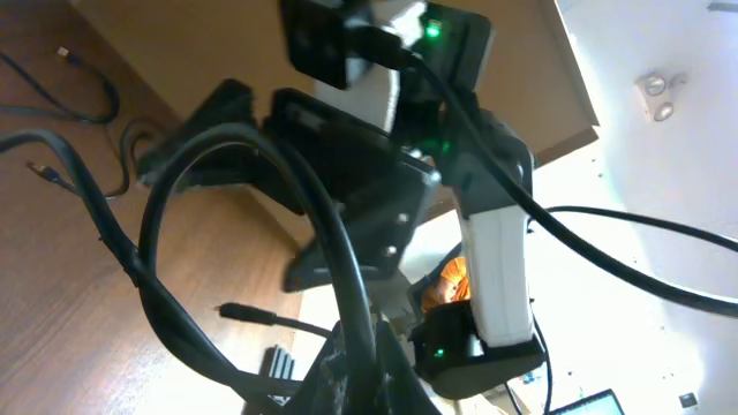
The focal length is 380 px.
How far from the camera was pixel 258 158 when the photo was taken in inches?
9.56

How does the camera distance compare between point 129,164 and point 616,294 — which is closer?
point 129,164

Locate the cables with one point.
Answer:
(347, 289)

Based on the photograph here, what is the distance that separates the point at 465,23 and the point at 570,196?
2.92 m

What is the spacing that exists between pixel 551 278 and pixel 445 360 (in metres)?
3.19

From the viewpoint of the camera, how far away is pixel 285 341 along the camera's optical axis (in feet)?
2.62

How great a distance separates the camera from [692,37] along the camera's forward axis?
2.24 meters

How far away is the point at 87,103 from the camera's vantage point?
0.67m

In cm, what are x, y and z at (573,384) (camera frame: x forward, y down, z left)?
(369.5, 175.5, -203.2)

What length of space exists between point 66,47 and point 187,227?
398mm

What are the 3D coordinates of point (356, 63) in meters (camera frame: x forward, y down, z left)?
(0.191, -0.074, 0.007)

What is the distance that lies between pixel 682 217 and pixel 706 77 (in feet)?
3.26

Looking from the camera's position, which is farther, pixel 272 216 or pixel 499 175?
pixel 272 216

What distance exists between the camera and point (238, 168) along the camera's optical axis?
0.778ft

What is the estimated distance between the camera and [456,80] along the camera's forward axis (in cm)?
26.1

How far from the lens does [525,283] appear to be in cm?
35.5

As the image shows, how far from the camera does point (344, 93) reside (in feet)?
0.72

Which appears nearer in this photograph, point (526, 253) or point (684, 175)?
point (526, 253)
